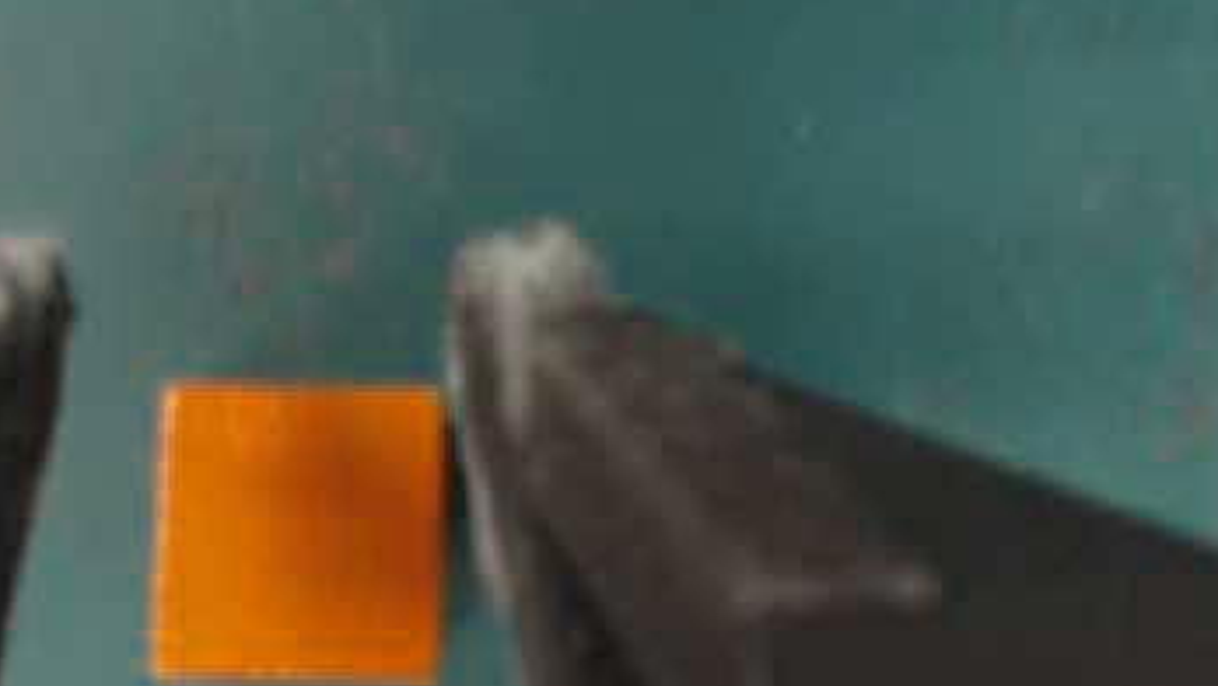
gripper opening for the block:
2.6 centimeters
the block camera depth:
19.3 centimeters
